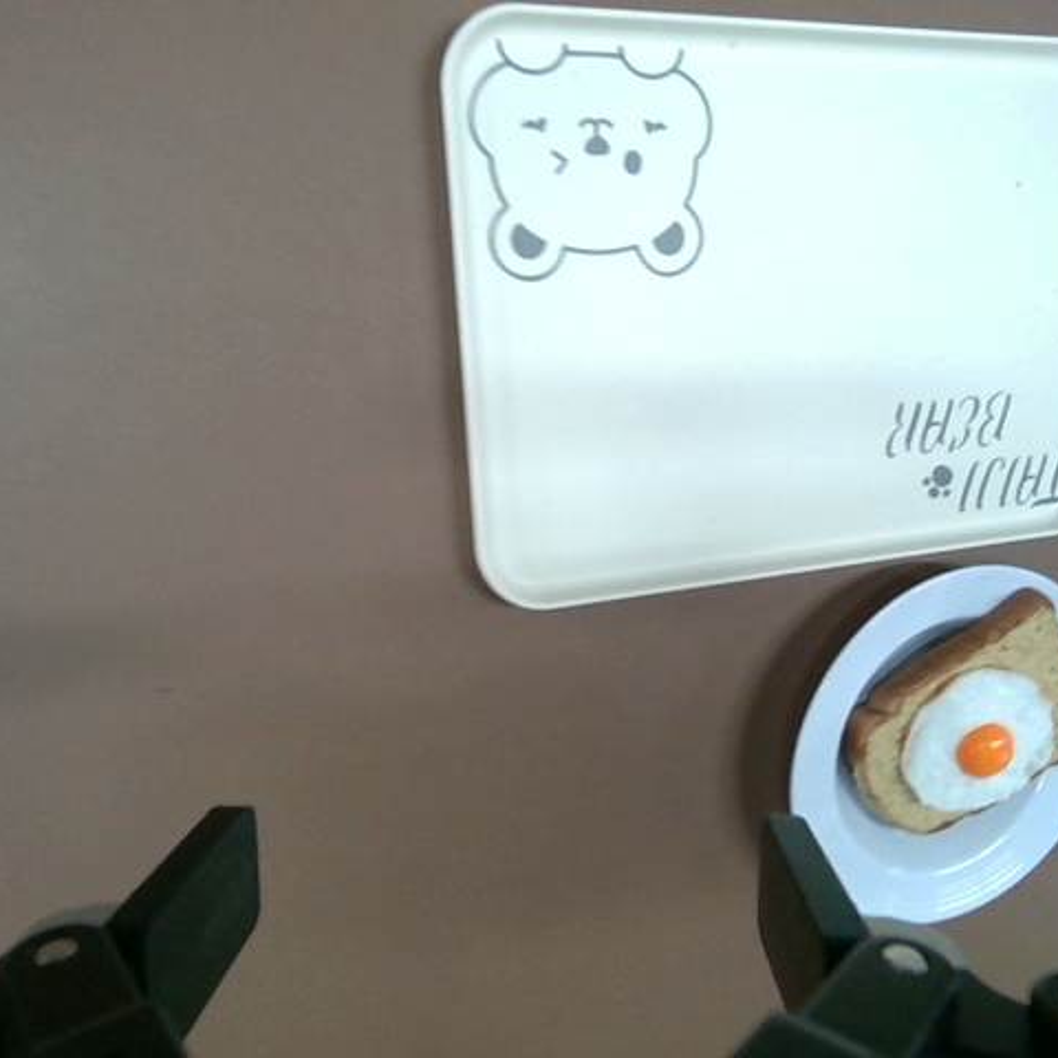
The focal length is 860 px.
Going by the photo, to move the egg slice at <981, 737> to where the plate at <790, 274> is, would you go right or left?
Left.
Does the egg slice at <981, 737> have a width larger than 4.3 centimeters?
Yes.
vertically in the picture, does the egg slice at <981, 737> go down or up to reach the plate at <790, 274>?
Up.
